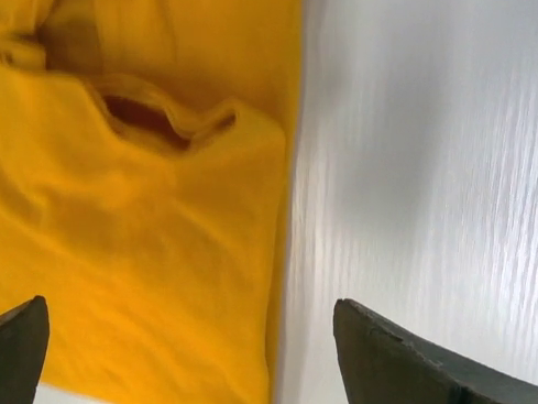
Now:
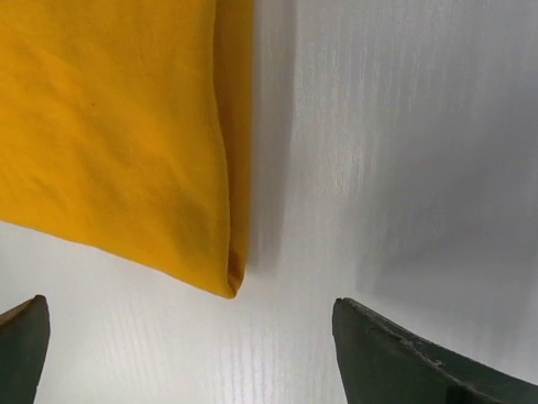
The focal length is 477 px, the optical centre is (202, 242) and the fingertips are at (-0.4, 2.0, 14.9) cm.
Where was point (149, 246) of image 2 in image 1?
out of view
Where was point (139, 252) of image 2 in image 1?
out of view
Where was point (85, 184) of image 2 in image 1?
[149, 376]
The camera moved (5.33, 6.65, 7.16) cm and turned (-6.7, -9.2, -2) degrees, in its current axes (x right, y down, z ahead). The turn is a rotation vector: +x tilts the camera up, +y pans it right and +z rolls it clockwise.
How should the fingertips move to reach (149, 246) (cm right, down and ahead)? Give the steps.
Match in image 1: out of view, so can't triangulate
Depth by eye ≈ 17.7 cm
Right of the camera = (x - centre x) × depth / focal length = (149 - 202) × 17.7 / 477 = -2.0 cm
Down from the camera = (y - centre y) × depth / focal length = (246 - 242) × 17.7 / 477 = 0.1 cm
Offset = (right, down, depth) - fingertips = (-2.0, 0.1, 17.7) - (-0.4, 2.0, 14.9) = (-1.6, -1.9, 2.8) cm
If I closed now, would that point be between the fingertips? no
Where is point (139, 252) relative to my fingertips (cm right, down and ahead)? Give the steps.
Match in image 1: out of view, so can't triangulate
Depth by eye ≈ 18.2 cm
Right of the camera = (x - centre x) × depth / focal length = (139 - 202) × 18.2 / 477 = -2.4 cm
Down from the camera = (y - centre y) × depth / focal length = (252 - 242) × 18.2 / 477 = 0.4 cm
Offset = (right, down, depth) - fingertips = (-2.4, 0.4, 18.2) - (-0.4, 2.0, 14.9) = (-2.0, -1.6, 3.3) cm
If I closed now, would that point be between the fingertips? no
